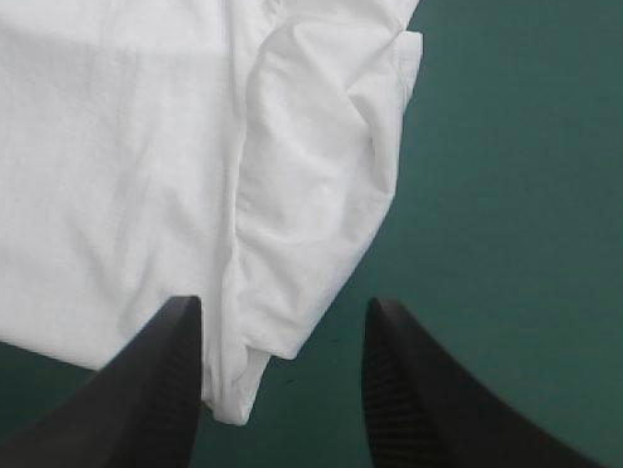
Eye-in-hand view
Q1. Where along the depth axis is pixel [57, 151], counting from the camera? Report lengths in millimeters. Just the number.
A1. 325

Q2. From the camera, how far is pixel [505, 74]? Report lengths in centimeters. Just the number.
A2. 33.4

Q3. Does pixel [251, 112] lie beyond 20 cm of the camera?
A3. Yes

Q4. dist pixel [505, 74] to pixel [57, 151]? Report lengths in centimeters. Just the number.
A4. 24.3

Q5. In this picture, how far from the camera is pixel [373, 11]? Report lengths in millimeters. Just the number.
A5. 328

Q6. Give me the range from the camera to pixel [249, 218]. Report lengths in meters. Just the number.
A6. 0.319

